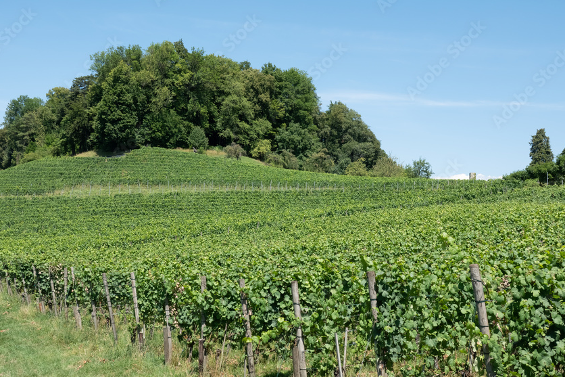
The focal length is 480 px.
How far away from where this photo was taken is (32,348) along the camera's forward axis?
11.1 metres

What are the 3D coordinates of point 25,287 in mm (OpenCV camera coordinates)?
(-9800, 3762, 17746)

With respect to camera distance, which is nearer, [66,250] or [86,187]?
[66,250]

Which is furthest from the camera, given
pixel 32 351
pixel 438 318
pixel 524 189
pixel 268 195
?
pixel 268 195

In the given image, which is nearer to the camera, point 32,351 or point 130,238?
point 32,351

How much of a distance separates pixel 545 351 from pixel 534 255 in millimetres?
2983

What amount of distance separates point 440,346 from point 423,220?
1611cm

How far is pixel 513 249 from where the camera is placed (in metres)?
8.93

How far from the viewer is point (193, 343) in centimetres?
920

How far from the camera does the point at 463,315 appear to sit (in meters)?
5.80

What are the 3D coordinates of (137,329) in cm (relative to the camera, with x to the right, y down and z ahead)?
(-334, 324, 1083)

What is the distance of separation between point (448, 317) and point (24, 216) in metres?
51.4

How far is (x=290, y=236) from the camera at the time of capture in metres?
25.6

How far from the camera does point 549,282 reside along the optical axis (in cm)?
507

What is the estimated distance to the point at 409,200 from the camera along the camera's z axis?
43.6 meters

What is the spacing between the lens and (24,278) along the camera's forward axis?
18020 millimetres

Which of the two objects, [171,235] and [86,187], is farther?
[86,187]

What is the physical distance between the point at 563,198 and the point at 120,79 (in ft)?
216

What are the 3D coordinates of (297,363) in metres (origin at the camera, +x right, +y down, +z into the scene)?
(0.19, 2.37, 6.50)

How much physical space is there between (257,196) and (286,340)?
150 feet

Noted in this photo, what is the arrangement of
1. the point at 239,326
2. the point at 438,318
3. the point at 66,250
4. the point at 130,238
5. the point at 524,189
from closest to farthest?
1. the point at 438,318
2. the point at 239,326
3. the point at 66,250
4. the point at 130,238
5. the point at 524,189

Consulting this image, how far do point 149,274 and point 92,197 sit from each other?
1918 inches

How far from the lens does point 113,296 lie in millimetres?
12278
